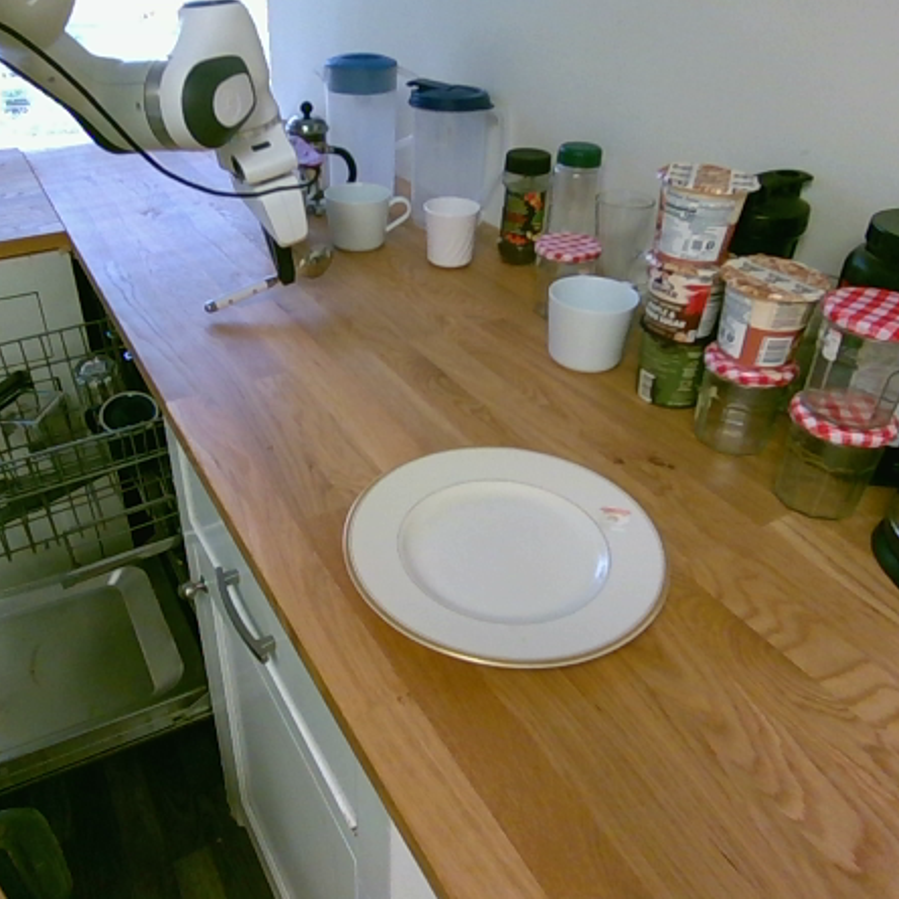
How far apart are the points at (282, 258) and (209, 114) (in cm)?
25.3
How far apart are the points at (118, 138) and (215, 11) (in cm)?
16.4
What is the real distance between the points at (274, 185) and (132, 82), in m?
0.176
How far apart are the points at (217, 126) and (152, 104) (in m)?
0.065
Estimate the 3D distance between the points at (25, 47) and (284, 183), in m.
0.307
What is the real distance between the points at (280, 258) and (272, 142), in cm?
16.4
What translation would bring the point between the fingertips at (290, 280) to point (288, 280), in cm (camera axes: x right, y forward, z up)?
-0.1, -1.1, -0.2
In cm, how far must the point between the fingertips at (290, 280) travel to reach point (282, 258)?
4.5
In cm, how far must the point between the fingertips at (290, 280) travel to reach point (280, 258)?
4.7
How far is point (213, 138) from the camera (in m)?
0.804
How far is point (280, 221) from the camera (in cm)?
89.4
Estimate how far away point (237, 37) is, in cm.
82.4
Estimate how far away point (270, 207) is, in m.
0.883
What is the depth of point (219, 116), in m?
0.794
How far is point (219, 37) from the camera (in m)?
0.807
